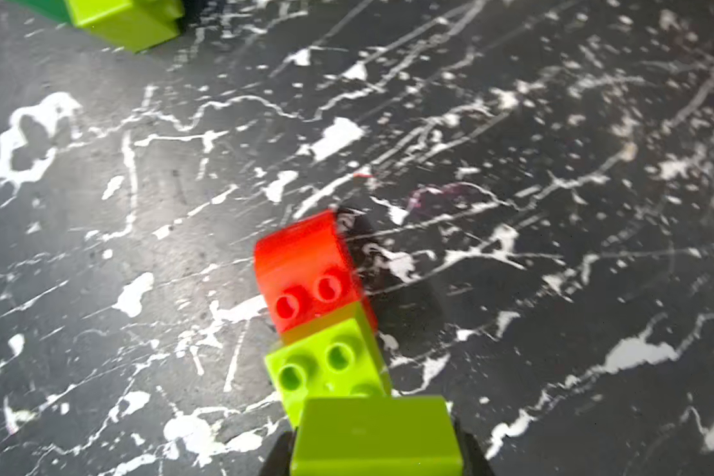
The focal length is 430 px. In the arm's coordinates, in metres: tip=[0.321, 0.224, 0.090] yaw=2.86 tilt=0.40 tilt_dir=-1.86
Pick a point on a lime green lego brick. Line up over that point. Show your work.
Lime green lego brick: pixel (378, 460)
Where the gripper would land: (384, 457)
Offset right in the picture ≈ -0.001 m
Offset up in the picture ≈ 0.010 m
Picture right, in the arm's axes = (cos(yaw), sin(yaw)) = (cos(2.86), sin(2.86)) = (-0.961, 0.278)
Picture up, in the arm's axes = (-sin(yaw), cos(yaw)) = (-0.278, -0.961)
Move = offset right × picture right + offset up × picture up = -0.001 × (-0.961, 0.278) + 0.010 × (-0.278, -0.961) = (-0.002, -0.010) m
Target = tip + move = (0.321, 0.224) + (-0.002, -0.010) = (0.319, 0.214) m
Distance to move = √((-0.002)² + (-0.010)²) = 0.010 m
Lined up already (within 0.02 m)? 0.010 < 0.02, so yes
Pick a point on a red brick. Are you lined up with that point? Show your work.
Red brick: pixel (309, 273)
Where the gripper would land: (384, 457)
Offset right in the picture ≈ -0.026 m
Offset up in the picture ≈ 0.026 m
Picture right, in the arm's axes = (cos(yaw), sin(yaw)) = (cos(2.86), sin(2.86)) = (-0.961, 0.278)
Picture up, in the arm's axes = (-sin(yaw), cos(yaw)) = (-0.278, -0.961)
Move = offset right × picture right + offset up × picture up = -0.026 × (-0.961, 0.278) + 0.026 × (-0.278, -0.961) = (0.018, -0.032) m
Target = tip + move = (0.321, 0.224) + (0.018, -0.032) = (0.339, 0.192) m
Distance to move = √(0.018² + (-0.032)²) = 0.037 m
Lined up (within 0.02 m)? 0.037 ≥ 0.02, so no
